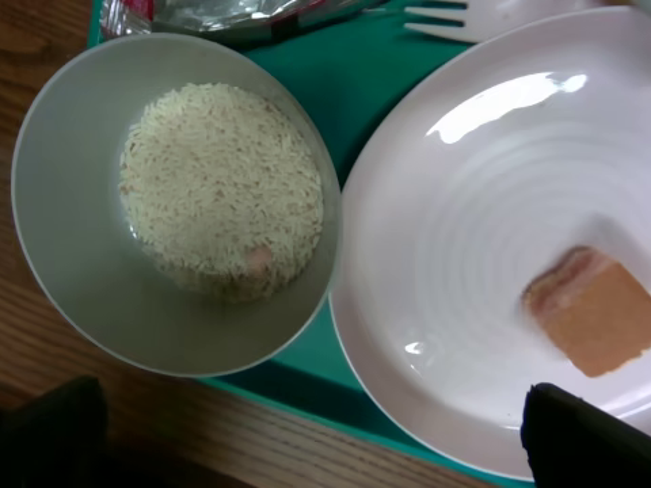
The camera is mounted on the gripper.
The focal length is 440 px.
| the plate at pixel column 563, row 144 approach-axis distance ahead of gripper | 10cm |
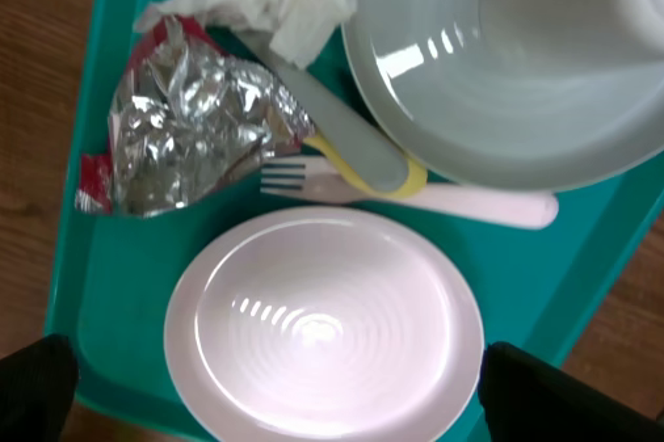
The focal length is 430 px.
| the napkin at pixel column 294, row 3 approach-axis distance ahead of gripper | 12cm |
